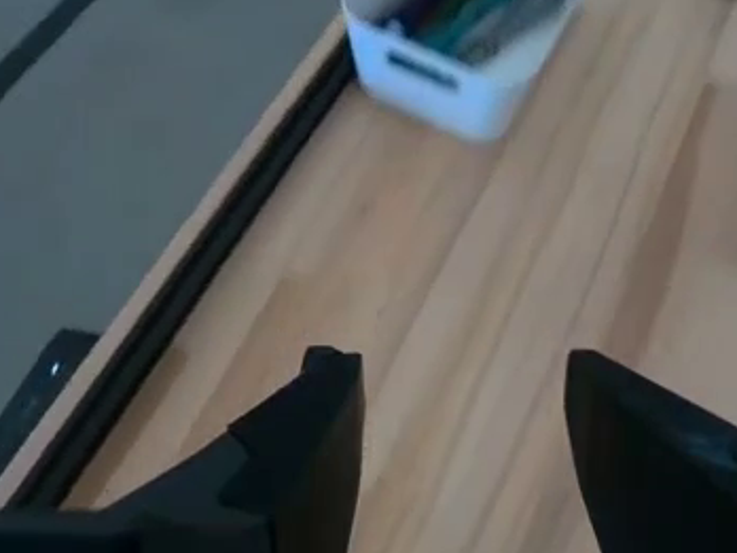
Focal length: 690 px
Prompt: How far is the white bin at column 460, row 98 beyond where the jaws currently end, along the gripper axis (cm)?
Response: 37.7 cm.

